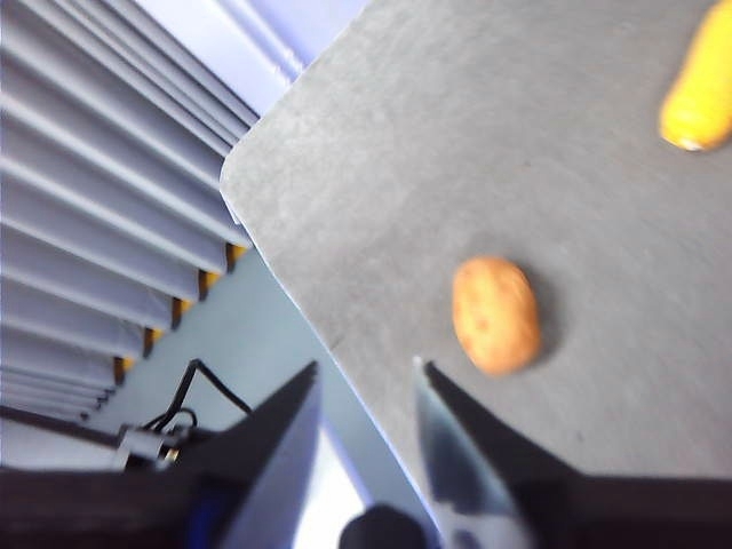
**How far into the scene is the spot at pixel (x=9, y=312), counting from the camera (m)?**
1.363

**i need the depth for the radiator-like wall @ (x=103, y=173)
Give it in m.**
1.305

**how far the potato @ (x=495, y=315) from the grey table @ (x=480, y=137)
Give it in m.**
0.205

